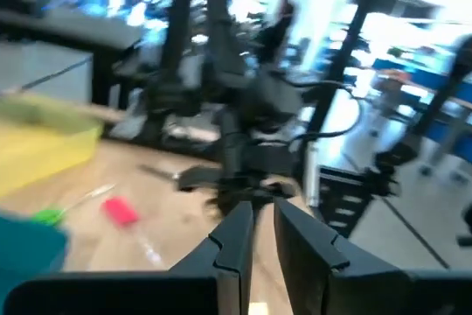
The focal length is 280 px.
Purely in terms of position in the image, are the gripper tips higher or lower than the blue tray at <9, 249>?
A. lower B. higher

B

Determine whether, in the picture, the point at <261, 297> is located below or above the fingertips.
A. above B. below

B

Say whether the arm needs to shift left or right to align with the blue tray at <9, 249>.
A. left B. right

A

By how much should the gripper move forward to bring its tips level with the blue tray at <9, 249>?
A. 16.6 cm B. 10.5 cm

A

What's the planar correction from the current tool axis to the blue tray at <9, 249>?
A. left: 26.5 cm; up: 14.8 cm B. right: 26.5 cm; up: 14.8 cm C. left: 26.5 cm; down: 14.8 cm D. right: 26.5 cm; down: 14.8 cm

C

